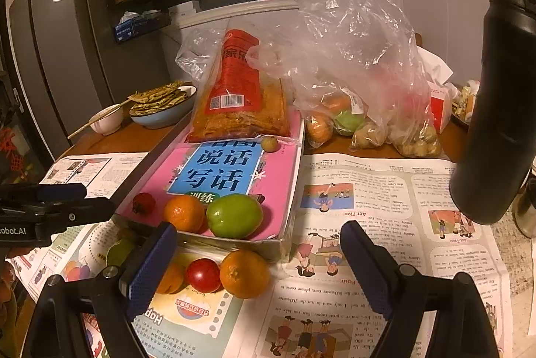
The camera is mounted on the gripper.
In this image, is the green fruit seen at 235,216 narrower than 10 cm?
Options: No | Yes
Yes
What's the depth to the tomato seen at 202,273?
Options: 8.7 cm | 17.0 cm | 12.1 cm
17.0 cm
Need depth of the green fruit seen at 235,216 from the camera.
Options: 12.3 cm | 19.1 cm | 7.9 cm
19.1 cm
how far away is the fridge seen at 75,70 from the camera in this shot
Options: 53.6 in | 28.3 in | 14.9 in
28.3 in
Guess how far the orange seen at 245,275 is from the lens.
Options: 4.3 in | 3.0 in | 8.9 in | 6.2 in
6.2 in
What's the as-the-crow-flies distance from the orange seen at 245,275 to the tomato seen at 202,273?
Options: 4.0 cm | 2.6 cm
4.0 cm
